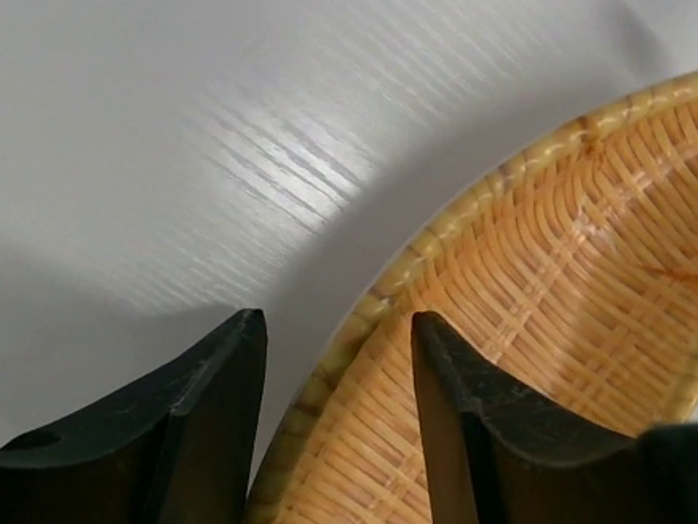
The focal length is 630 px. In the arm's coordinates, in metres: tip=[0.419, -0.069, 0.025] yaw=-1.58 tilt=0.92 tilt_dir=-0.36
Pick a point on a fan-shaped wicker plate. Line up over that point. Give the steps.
Fan-shaped wicker plate: at (596, 264)
Spot straight below the gripper: (336, 321)
Gap right in the image: about 0.071 m
Gap up in the image: about 0.013 m
Image right, in the arm's axes = (cos(yaw), sin(yaw)) = (cos(-1.58), sin(-1.58)) = (-0.009, -1.000)
Image up, in the arm's axes = (-sin(yaw), cos(yaw)) = (1.000, -0.009)
Move = gap right * image right + gap up * image up = 0.071 * (-0.009, -1.000) + 0.013 * (1.000, -0.009) = (0.012, -0.071) m
New position = tip + move = (0.419, -0.069) + (0.012, -0.071) = (0.431, -0.140) m
Length of the move = sqrt(0.012^2 + (-0.071)^2) = 0.072 m
Lined up to begin with (within 0.02 m)? 0.072 >= 0.02, so no
